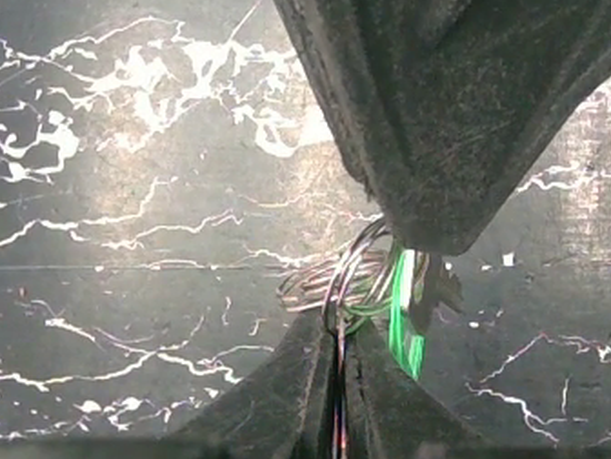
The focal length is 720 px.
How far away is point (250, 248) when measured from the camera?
347 mm

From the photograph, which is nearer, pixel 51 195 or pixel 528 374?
pixel 528 374

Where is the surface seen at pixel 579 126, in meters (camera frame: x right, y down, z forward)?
(0.125, -0.047, 0.320)

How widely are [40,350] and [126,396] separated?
0.05 metres

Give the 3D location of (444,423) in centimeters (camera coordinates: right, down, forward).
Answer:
(1.7, 2.3, 8.5)

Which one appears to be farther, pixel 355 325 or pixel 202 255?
pixel 202 255

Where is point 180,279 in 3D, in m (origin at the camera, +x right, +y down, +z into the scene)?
(-0.061, 0.024, 0.354)

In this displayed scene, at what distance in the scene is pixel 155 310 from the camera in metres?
0.36

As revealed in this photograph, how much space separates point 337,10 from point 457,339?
10.88 inches

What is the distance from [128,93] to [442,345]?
0.20 m

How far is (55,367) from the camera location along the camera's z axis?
0.36 metres

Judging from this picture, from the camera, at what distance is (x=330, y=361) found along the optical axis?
111 millimetres

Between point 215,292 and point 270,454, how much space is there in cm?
27.9

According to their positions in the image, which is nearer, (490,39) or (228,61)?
(490,39)

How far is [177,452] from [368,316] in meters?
0.10

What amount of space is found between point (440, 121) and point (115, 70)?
0.30 m

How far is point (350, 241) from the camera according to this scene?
1.111ft

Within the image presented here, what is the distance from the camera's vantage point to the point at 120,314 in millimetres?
359

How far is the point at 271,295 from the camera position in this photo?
0.35 meters

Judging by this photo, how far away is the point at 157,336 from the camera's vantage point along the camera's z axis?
356 millimetres

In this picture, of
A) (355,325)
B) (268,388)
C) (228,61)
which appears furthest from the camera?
(228,61)

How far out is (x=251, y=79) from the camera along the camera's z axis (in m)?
0.35

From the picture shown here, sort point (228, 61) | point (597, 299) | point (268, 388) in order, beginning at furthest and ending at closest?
point (228, 61) → point (597, 299) → point (268, 388)
